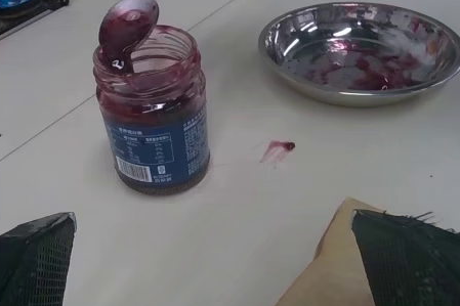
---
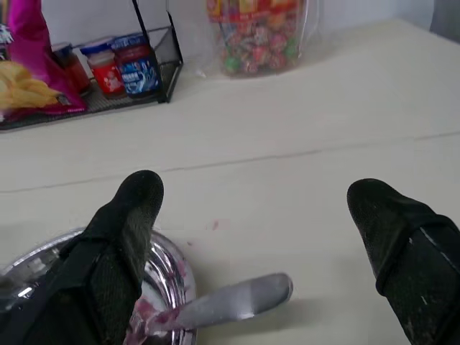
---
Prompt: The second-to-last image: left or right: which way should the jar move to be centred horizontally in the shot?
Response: right

